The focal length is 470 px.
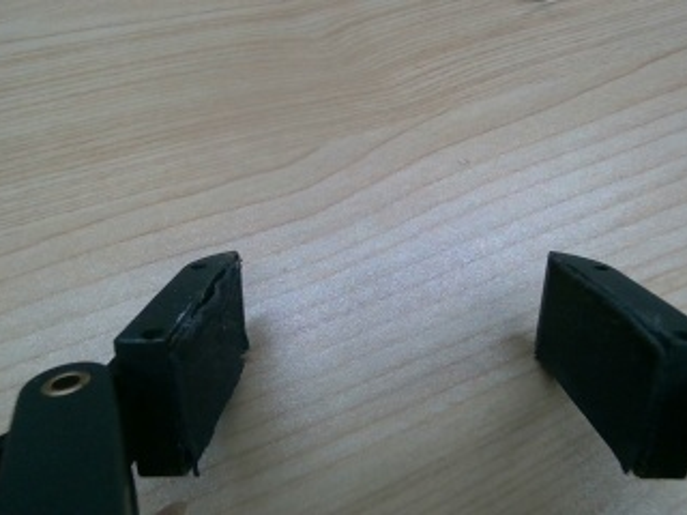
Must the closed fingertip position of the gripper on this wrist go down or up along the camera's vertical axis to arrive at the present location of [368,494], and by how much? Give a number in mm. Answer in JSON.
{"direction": "down", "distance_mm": 39}

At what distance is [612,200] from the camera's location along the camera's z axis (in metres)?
0.126

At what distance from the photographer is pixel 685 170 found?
0.131 metres

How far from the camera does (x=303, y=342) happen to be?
10.7 cm

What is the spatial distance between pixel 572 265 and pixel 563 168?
0.062 meters

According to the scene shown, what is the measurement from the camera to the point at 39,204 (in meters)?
0.127

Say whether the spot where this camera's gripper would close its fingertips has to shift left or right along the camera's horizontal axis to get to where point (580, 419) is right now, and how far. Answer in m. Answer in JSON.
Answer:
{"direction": "right", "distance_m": 0.040}

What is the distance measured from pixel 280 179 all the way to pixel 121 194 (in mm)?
44

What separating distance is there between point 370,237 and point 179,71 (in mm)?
89

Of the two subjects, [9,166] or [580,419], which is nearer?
[580,419]

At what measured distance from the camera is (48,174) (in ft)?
0.433

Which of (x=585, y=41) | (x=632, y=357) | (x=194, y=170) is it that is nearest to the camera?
(x=632, y=357)

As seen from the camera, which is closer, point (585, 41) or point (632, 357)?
point (632, 357)

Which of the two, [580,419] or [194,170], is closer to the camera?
[580,419]

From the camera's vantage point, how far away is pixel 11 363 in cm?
10.5

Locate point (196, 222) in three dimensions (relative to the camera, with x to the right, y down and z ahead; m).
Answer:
(-0.039, -0.009, 0.123)

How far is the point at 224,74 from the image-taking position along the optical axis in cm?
15.2

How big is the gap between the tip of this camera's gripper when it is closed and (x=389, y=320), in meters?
0.008

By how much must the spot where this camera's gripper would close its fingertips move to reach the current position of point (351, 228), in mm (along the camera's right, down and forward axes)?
(-8, -15, 8)

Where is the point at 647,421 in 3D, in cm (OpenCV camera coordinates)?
(4.1, 2.2, 6.2)

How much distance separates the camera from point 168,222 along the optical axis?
0.124 m

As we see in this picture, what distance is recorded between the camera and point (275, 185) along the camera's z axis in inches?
5.09

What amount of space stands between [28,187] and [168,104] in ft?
0.153

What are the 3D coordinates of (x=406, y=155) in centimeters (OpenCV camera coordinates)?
(1.8, -2.9, 13.4)

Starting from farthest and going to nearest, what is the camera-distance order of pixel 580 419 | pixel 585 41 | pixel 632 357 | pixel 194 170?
pixel 585 41
pixel 194 170
pixel 580 419
pixel 632 357

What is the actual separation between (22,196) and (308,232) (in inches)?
3.17

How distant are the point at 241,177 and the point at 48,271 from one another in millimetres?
54
